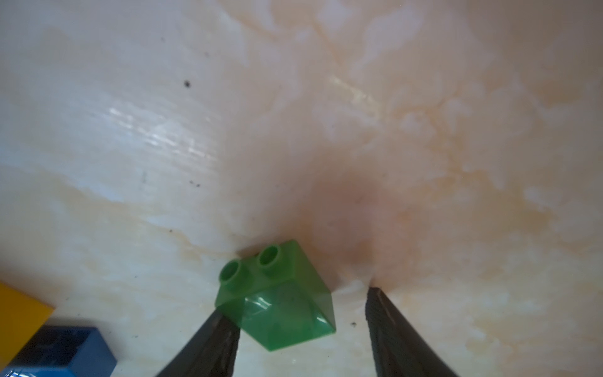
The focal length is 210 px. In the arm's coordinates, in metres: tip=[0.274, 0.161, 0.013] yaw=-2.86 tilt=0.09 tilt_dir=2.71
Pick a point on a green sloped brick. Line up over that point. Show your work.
Green sloped brick: pixel (277, 293)
Going straight down, the gripper lands at: (304, 302)
Gap right in the image: about -0.010 m
Gap up in the image: about 0.025 m
Image right, in the arm's axes = (cos(yaw), sin(yaw)) = (cos(-2.86), sin(-2.86)) = (-0.961, -0.278)
Image up, in the arm's axes = (-sin(yaw), cos(yaw)) = (0.278, -0.961)
Move = gap right * image right + gap up * image up = -0.010 * (-0.961, -0.278) + 0.025 * (0.278, -0.961) = (0.017, -0.021) m
Target = tip + move = (0.274, 0.161) + (0.017, -0.021) = (0.291, 0.140) m
Length of the move = sqrt(0.017^2 + (-0.021)^2) = 0.027 m
Lined up to begin with (within 0.02 m)? 0.027 >= 0.02, so no
